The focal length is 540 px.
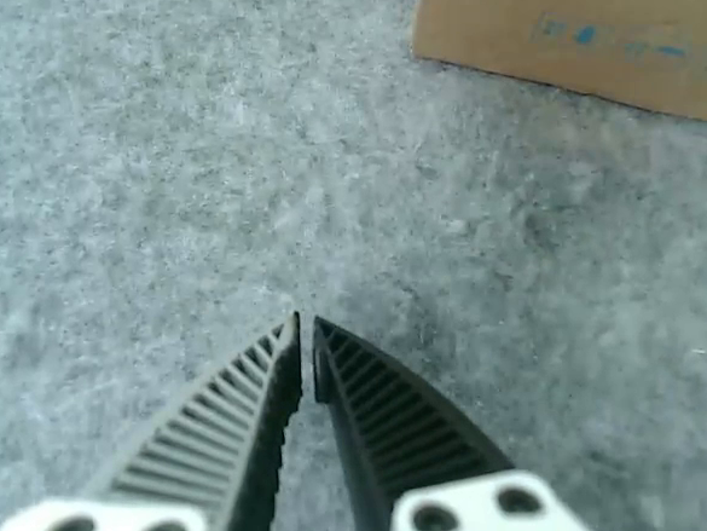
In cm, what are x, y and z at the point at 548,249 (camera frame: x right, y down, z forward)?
(5.9, -0.5, 16.3)

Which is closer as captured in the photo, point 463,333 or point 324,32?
point 463,333

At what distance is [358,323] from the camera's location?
0.158 metres

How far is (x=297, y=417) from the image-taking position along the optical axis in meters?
0.151

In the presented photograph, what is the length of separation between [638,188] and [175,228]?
0.471 feet

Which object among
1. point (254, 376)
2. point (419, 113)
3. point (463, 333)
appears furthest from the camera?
point (419, 113)

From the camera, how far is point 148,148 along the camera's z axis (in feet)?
0.578

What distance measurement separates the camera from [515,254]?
0.534 feet

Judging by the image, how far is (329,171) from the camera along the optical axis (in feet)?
0.566

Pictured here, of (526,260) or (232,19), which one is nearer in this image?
(526,260)

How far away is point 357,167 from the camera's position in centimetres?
17.3

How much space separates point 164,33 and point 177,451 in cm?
15.4

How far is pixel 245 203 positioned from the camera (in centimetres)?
17.0

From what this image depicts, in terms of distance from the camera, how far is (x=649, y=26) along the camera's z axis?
13.7cm

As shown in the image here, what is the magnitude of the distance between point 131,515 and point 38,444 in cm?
9.9

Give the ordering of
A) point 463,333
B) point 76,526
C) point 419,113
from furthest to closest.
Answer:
1. point 419,113
2. point 463,333
3. point 76,526

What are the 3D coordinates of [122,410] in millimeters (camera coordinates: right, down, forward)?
(-64, 40, 153)

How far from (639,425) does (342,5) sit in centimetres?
16.3

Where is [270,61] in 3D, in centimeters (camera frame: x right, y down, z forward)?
(-2.8, -6.9, 18.5)

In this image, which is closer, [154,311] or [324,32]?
[154,311]

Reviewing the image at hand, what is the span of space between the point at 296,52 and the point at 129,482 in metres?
0.148

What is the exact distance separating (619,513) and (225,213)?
138 millimetres

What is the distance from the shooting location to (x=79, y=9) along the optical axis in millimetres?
193
